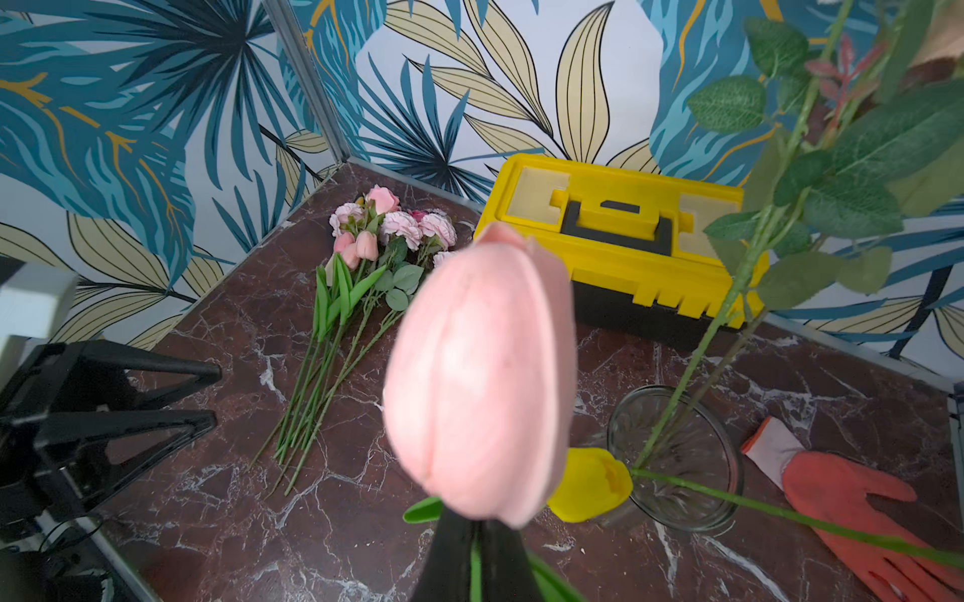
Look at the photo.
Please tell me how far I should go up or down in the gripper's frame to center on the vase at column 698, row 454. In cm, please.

down 15.1

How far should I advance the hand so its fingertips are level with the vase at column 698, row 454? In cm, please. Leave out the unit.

13.9

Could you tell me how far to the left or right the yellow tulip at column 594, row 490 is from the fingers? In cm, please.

right 5.8

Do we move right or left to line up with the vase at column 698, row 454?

right

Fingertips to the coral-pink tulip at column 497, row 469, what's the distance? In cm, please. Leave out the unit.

3.0

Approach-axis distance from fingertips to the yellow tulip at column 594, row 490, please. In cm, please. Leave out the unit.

4.6

